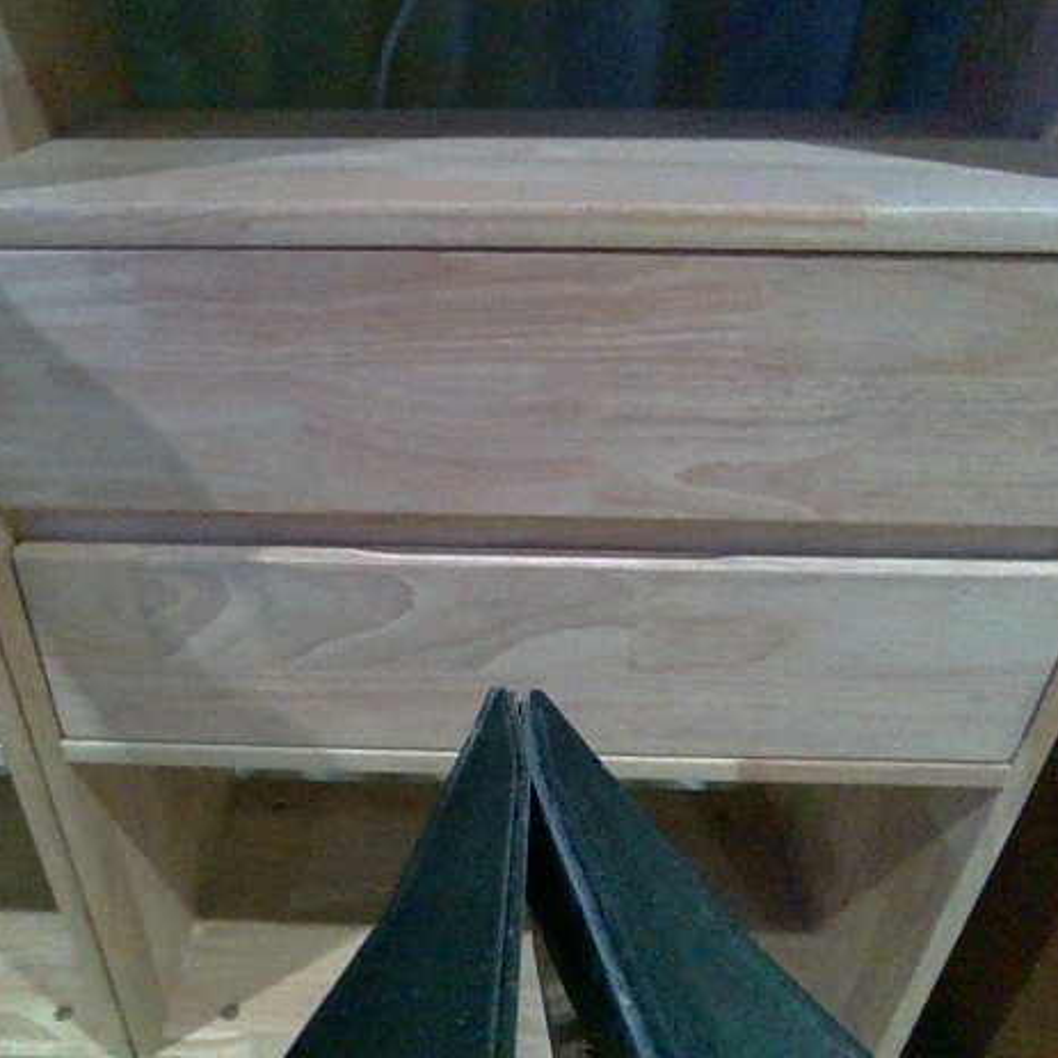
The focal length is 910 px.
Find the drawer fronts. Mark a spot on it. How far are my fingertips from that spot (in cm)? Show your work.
Where the fingertips would meet: pixel (508, 724), depth ≈ 10.0 cm
Drawer fronts: pixel (529, 647), depth ≈ 49.3 cm
Ahead = object depth − fingertip depth = 49.3 − 10.0 = 39.3 cm
Right of the fingertips ≈ 4.2 cm
Down from the fingertips ≈ 4.6 cm
Distance = √(ahead² + right² + down²) = √(39.3² + 4.2² + 4.6²) = 39.8 cm
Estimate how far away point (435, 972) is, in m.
0.061
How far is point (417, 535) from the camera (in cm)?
46.6
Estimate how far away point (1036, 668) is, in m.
0.487
